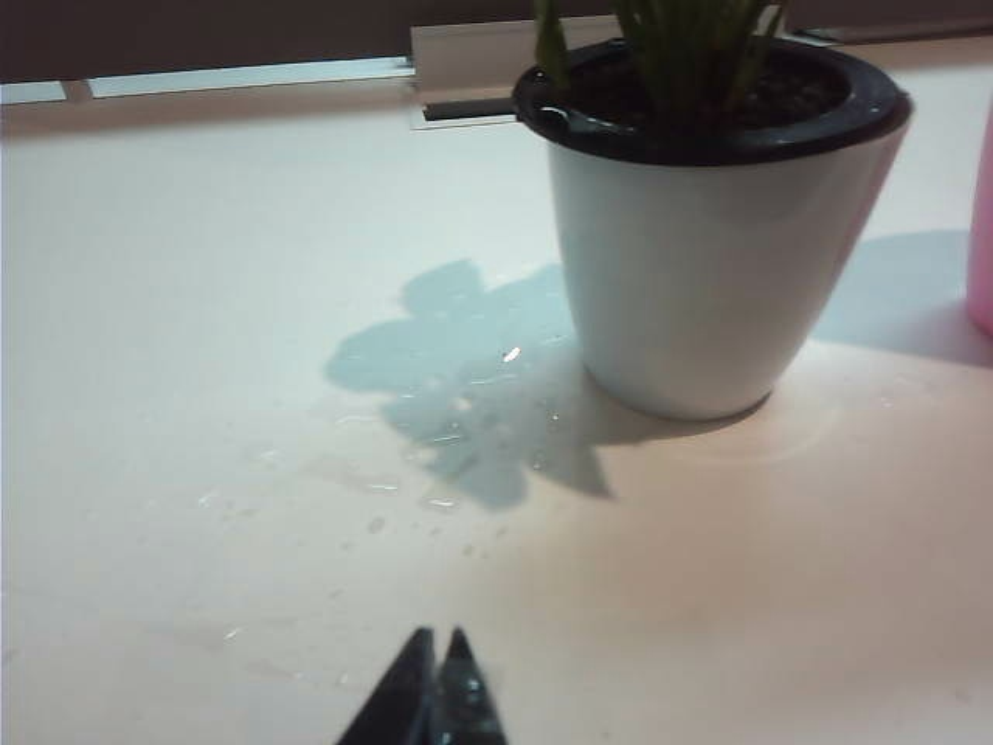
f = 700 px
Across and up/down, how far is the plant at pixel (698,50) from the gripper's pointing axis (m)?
0.069 right, then 0.060 up
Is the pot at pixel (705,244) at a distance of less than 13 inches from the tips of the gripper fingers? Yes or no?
yes
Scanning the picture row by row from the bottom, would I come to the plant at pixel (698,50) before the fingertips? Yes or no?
no
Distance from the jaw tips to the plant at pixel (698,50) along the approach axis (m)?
0.187
